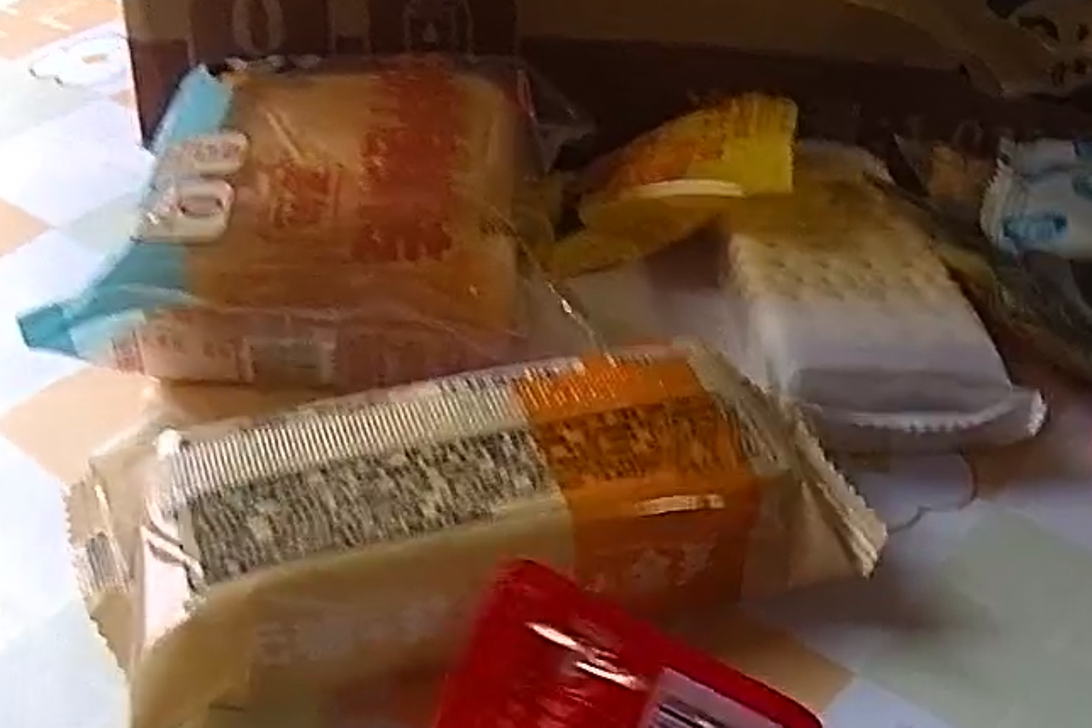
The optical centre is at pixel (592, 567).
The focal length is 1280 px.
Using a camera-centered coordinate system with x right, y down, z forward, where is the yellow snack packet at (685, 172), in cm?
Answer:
2.2, -7.4, 24.0
